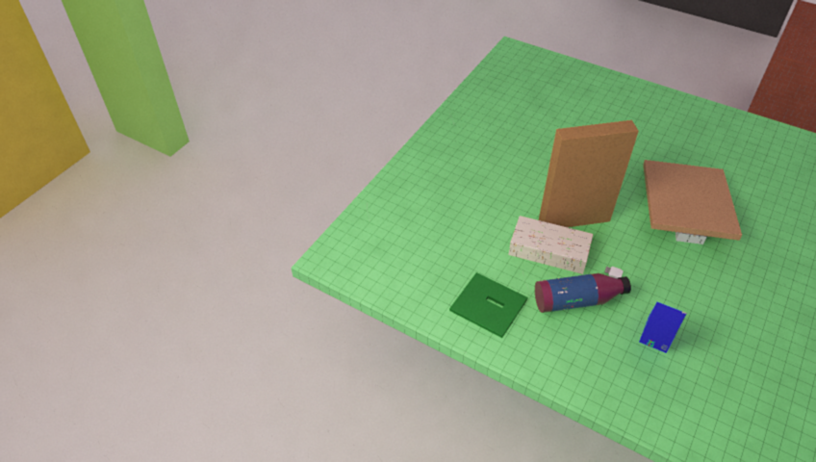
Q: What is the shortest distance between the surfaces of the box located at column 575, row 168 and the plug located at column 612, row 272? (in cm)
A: about 10.7cm
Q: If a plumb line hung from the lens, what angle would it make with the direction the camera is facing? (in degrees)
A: about 42 degrees
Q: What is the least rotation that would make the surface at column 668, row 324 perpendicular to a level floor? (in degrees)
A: about 0 degrees
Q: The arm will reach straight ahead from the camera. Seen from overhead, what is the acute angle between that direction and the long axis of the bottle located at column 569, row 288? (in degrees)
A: about 81 degrees
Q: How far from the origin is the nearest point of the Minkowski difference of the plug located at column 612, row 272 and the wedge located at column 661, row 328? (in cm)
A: about 8.5cm
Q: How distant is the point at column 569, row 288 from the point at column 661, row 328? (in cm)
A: about 15.6cm
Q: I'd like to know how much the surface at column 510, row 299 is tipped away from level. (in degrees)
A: about 0 degrees
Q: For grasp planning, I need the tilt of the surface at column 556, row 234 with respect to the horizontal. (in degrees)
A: about 0 degrees
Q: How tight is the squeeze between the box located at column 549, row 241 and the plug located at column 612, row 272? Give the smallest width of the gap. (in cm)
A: about 3.5cm
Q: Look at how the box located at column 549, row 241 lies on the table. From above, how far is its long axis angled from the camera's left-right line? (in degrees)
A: about 20 degrees
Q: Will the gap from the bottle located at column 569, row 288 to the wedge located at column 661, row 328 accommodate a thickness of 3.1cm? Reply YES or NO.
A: YES
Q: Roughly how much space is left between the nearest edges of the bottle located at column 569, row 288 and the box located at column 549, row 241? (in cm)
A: about 2.7cm
